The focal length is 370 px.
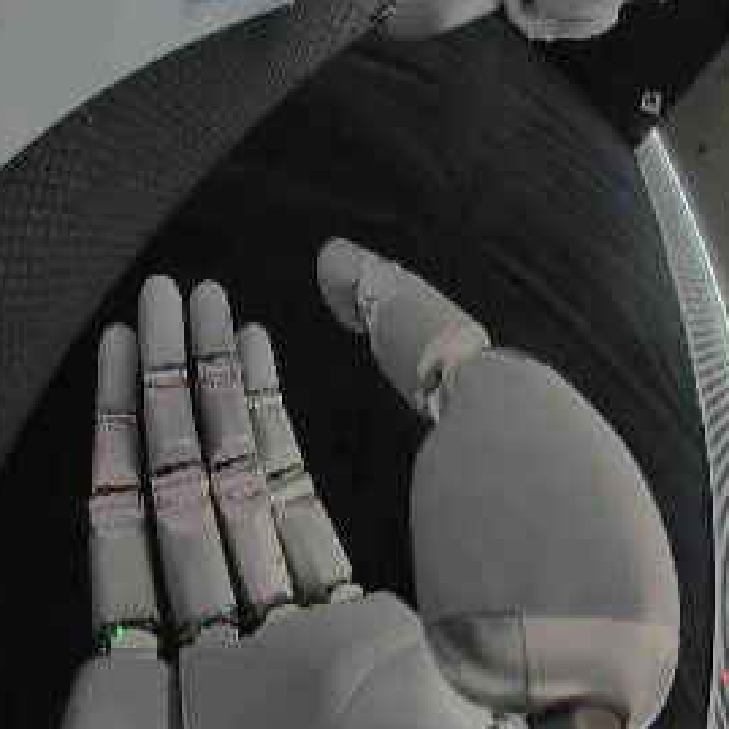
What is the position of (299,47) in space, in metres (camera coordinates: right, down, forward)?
(-0.080, -0.317, 0.391)

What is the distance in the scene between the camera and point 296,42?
37.3 cm

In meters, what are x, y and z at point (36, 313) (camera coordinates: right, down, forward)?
(-0.201, -0.028, 0.171)

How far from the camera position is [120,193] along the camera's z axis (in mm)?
213

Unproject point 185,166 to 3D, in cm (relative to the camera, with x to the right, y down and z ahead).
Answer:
(-15.8, -14.3, 28.7)

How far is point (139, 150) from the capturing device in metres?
0.213

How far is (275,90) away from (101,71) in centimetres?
29.0

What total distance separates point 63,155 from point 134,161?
0.229 feet

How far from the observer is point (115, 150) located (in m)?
0.188

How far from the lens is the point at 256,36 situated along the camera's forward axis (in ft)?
0.930

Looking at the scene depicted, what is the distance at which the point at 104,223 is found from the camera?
21.0cm

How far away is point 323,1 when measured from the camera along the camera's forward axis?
0.375m

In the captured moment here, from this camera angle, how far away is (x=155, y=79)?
192 mm

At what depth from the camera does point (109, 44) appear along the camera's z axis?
0.450 ft
